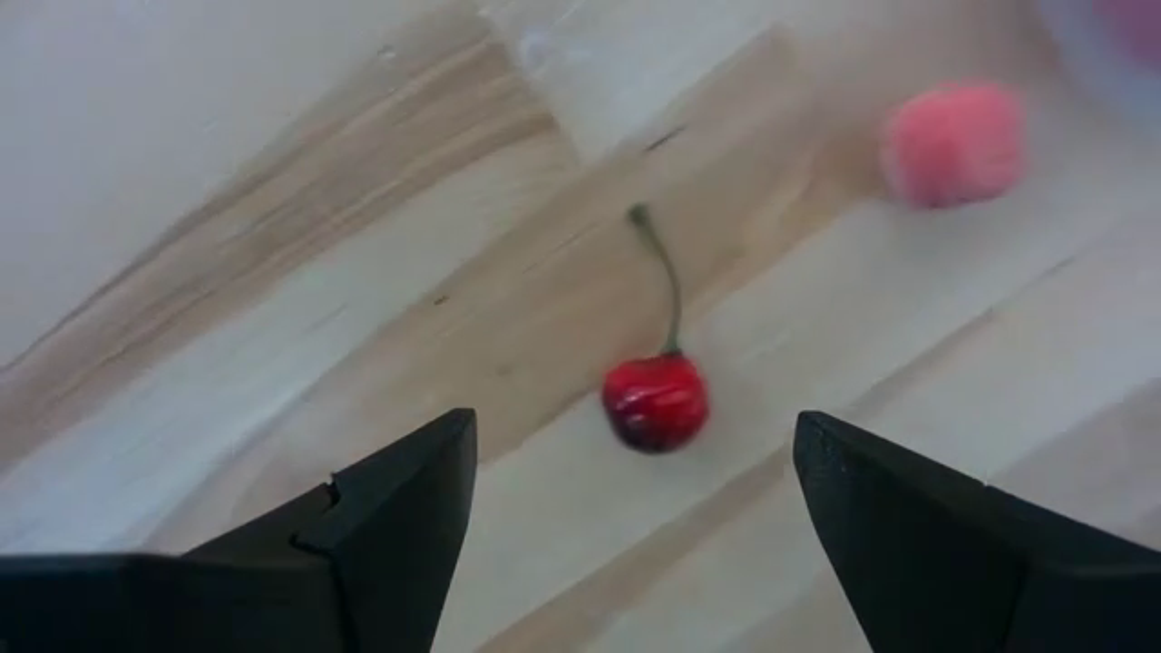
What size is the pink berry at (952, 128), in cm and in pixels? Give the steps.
Physical span ~ 2.5 cm
Edge pixels: (950, 85), (957, 203)
Span in pixels = sqrt((957 - 950)**2 + (203 - 85)**2) = 118 px
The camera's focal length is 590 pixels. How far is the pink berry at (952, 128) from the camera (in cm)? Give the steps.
Distance = focal length * physical span / span in pixels = 590 * 2.5 / 118 = 12.5 cm
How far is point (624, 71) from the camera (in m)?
0.120
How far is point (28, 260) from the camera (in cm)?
12.2
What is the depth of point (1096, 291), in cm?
14.7
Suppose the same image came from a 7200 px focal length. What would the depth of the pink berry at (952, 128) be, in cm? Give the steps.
Distance = focal length * physical span / span in pixels = 7200 * 2.5 / 118 = 152.5 cm
